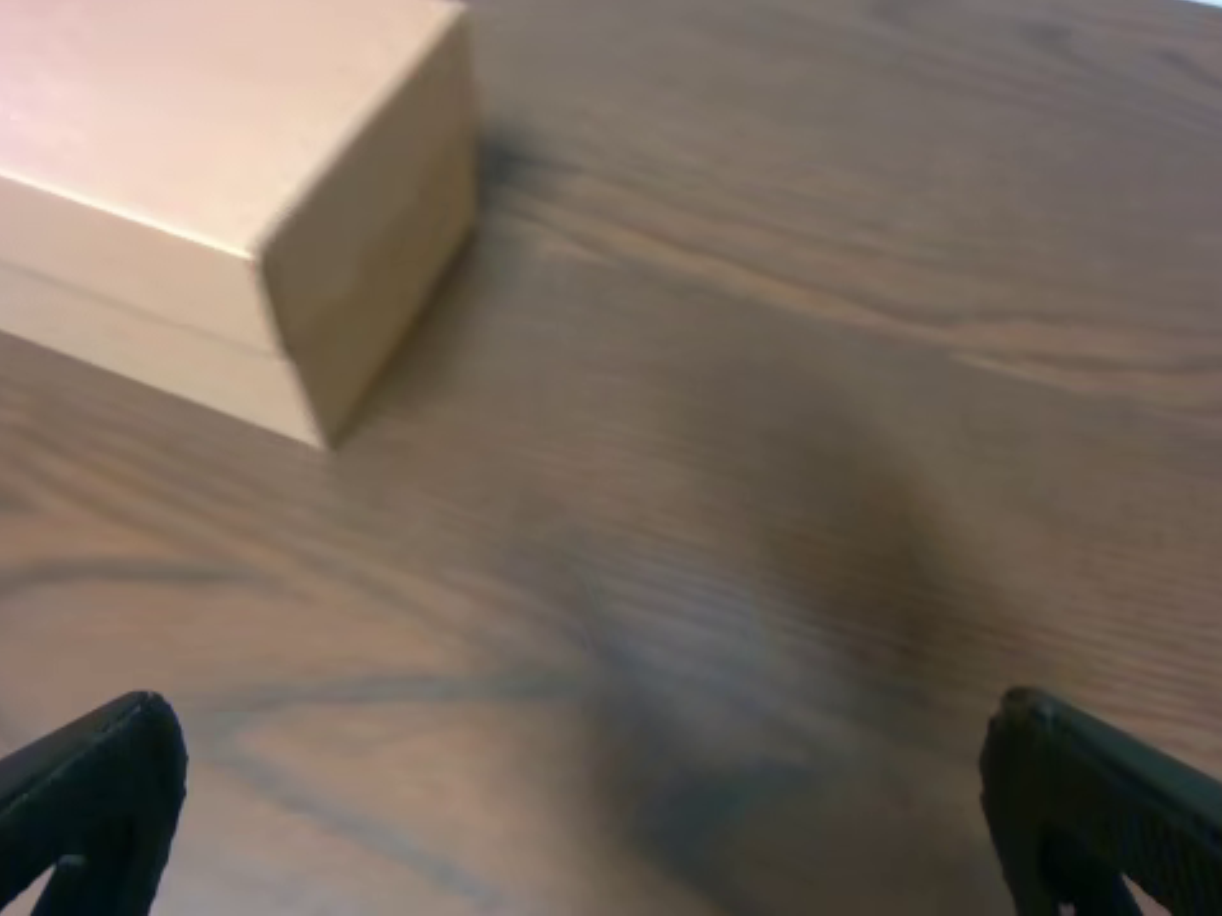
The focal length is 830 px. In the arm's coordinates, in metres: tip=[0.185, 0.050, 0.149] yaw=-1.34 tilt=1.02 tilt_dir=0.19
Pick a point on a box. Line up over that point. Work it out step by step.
Box: pixel (154, 177)
Where the gripper would land: (544, 900)
Offset right in the image: about -0.112 m
Offset up in the image: about 0.162 m
Image right, in the arm's axes = (cos(yaw), sin(yaw)) = (cos(-1.34), sin(-1.34)) = (0.229, -0.973)
Image up, in the arm's axes = (-sin(yaw), cos(yaw)) = (0.973, 0.229)
Move = offset right * image right + offset up * image up = -0.112 * (0.229, -0.973) + 0.162 * (0.973, 0.229) = (0.132, 0.146) m
Goal = tip + move = (0.185, 0.050) + (0.132, 0.146) = (0.317, 0.196) m
Length of the move = sqrt(0.132^2 + 0.146^2) = 0.197 m
Already lined up (within 0.02 m)? 0.197 >= 0.02, so no
